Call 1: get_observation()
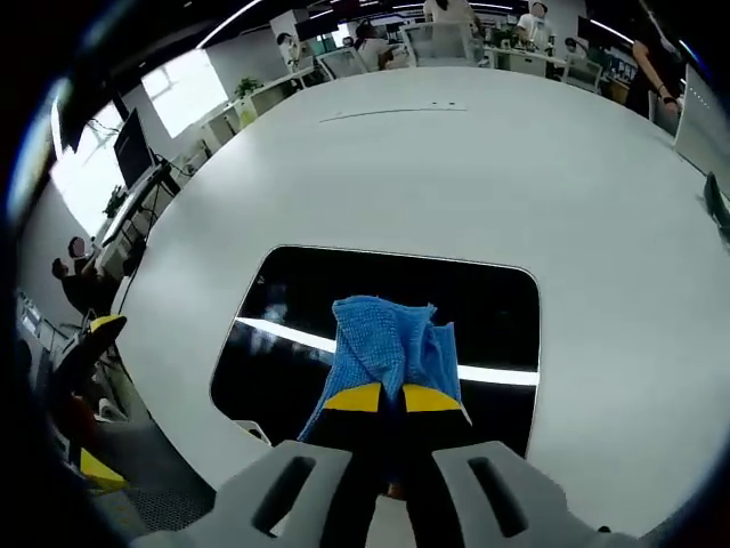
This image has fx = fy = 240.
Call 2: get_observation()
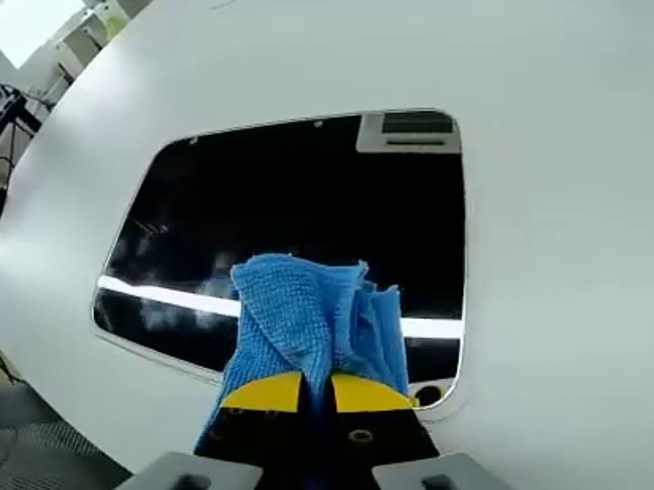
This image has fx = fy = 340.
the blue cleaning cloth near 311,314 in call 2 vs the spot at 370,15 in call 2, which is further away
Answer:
the spot at 370,15 in call 2
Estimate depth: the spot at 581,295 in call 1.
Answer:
13.3 centimeters
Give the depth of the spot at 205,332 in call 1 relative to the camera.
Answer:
18.9 centimeters
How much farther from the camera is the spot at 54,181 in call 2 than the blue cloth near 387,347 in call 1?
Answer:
21.8 centimeters
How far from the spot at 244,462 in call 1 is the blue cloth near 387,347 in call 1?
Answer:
14.7 centimeters
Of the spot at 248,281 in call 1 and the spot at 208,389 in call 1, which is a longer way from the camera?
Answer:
the spot at 248,281 in call 1
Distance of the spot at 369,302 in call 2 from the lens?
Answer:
11.7 centimeters
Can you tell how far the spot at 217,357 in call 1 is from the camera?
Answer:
17.1 centimeters
